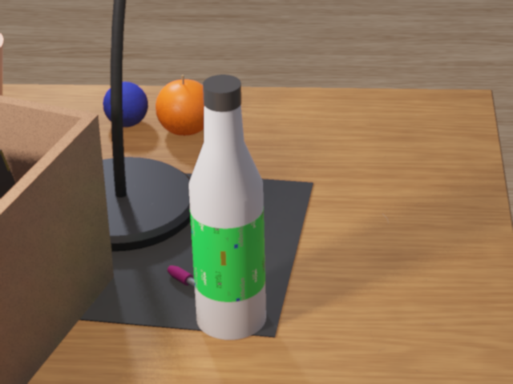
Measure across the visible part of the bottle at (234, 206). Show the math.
Real size: about 5.9 cm
Edge pixels: (190, 208), (263, 205)
Size in the image = sqrt((263 - 190)^2 + (208 - 205)^2) = 73 px
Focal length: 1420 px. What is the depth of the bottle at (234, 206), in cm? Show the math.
Distance from the camera = focal length * real size / size in the image = 1420 * 5.9 / 73 = 114.8 cm
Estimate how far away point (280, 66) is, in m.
3.102
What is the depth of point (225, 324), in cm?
119.2
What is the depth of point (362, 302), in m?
1.243
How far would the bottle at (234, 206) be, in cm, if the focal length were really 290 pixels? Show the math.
Distance from the camera = focal length * real size / size in the image = 290 * 5.9 / 73 = 23.4 cm
